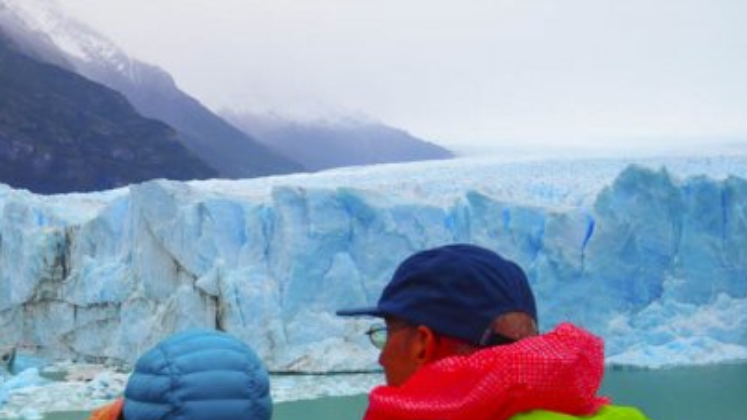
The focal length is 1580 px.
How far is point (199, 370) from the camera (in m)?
2.159
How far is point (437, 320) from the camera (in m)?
2.297
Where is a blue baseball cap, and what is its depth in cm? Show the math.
Position in the image: (454, 292)
Opposite edges: (335, 313), (532, 288)
Size in pixels = √((532 − 335)² + (313 − 288)²) = 199 px
True size ≈ 28.7 cm
Depth = focal length × true size / size in pixels = 1580 × 28.7 / 199 = 227.9 cm
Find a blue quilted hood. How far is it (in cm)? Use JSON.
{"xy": [197, 409], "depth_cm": 215.2}
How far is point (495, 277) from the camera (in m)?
2.275
